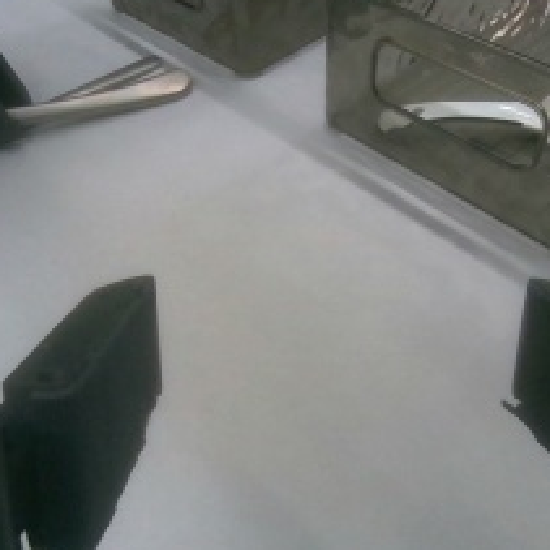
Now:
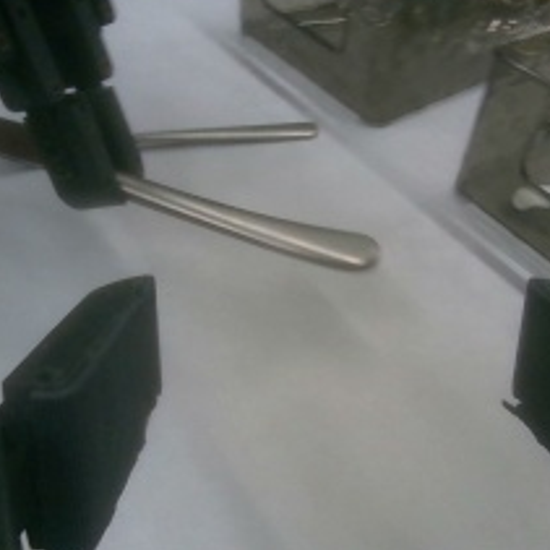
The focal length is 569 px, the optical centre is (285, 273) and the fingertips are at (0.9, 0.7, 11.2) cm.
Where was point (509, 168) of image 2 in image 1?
[367, 92]
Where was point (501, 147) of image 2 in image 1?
[357, 74]
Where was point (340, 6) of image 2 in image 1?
out of view
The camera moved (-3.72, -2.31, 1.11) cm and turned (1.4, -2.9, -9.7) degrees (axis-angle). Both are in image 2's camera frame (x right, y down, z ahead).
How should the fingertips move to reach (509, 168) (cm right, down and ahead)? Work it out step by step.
Same point in image 1: (367, 92)
Lens distortion: small
Corrected for the turn = (367, 92) rotated by (-1.4, 2.9, 9.7) degrees = (424, 124)
Parallax in x = 424 - 509 = -85 px
Pixels from centre = 424 - 285 = 139 px
Depth = (focal length · move right - pixels from centre · move ahead) / parallax = (569 · (-3.72) - 139 · 1.11) / (-85) = (-2116.68 - 154.29) / (-85) = -2270.97 / (-85) = 26.7 cm
Right of the camera = (x - centre x) · depth / focal length = (509 - 285) · 26.7 / 569 = 10.5 cm
Down from the camera = (y - centre y) · depth / focal length = (168 - 273) · 26.7 / 569 = -4.9 cm
From the fingertips = (right, down, depth) - fingertips = (10.5, -4.9, 26.7) - (0.9, 0.7, 11.2) = (9.6, -5.6, 15.5) cm
Would the fingertips close on that exact spot? no
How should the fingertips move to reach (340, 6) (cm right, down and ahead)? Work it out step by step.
Same point in image 1: out of view, so can't triangulate
Depth ≈ 30.7 cm
Right of the camera = (x - centre x) · depth / focal length = (340 - 285) · 30.7 / 569 = 3.0 cm
Down from the camera = (y - centre y) · depth / focal length = (6 - 273) · 30.7 / 569 = -14.4 cm
From the fingertips = (right, down, depth) - fingertips = (3.0, -14.4, 30.7) - (0.9, 0.7, 11.2) = (2.1, -15.1, 19.5) cm
Would the fingertips close on that exact spot? no
